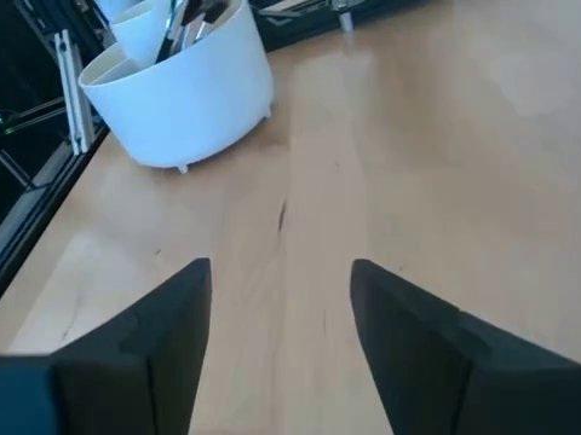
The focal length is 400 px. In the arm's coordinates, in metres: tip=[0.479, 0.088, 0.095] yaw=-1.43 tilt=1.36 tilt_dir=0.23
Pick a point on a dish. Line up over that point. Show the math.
Dish: at (178, 85)
Where the gripper would land: (346, 422)
Offset right in the picture ≈ -0.053 m
Offset up in the picture ≈ 0.194 m
Picture right, in the arm's axes = (cos(yaw), sin(yaw)) = (cos(-1.43), sin(-1.43)) = (0.140, -0.990)
Picture up, in the arm's axes = (-sin(yaw), cos(yaw)) = (0.990, 0.140)
Move = offset right * picture right + offset up * picture up = -0.053 * (0.140, -0.990) + 0.194 * (0.990, 0.140) = (0.185, 0.080) m
Target = tip + move = (0.479, 0.088) + (0.185, 0.080) = (0.664, 0.168) m
Length of the move = sqrt(0.185^2 + 0.080^2) = 0.202 m
Lined up already (within 0.02 m)? 0.202 >= 0.02, so no
